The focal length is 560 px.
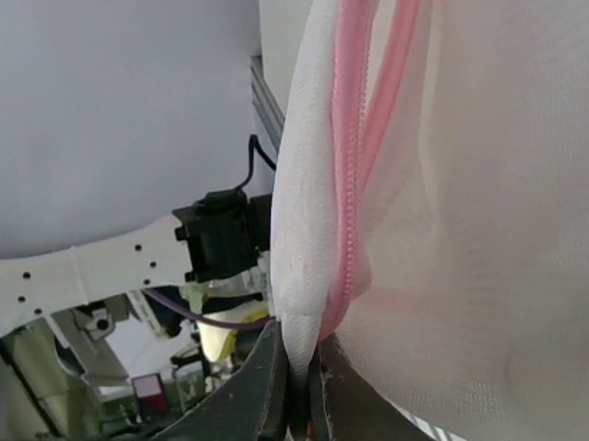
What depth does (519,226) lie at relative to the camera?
7.34 inches

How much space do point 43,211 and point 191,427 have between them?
0.906m

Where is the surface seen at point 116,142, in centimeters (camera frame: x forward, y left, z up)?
(86.1, 26.6, 11.6)

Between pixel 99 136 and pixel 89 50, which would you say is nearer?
pixel 89 50

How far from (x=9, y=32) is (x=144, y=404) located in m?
3.554

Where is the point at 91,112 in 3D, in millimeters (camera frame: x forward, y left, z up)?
(820, 290, 153)

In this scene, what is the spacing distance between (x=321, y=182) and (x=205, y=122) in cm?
80.0

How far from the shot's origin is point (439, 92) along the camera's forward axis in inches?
7.50

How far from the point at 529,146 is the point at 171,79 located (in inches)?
27.91

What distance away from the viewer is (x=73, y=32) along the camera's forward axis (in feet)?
2.444

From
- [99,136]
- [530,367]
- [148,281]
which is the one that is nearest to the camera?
[530,367]

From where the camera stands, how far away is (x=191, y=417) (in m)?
0.083

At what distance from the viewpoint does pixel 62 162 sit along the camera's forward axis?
857 millimetres

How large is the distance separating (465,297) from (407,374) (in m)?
0.035

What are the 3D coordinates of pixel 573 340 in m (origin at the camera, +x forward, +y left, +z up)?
(0.173, -0.089, -0.038)

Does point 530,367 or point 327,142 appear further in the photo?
point 530,367

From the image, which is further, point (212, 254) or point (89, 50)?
point (89, 50)

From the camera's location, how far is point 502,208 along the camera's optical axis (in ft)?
0.619

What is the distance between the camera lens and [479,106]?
190 mm

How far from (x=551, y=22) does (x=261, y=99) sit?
0.657m

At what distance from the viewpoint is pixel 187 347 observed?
3.224 metres

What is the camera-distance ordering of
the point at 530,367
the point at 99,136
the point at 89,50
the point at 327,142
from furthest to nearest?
the point at 99,136 → the point at 89,50 → the point at 530,367 → the point at 327,142

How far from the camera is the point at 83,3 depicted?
72.7 centimetres
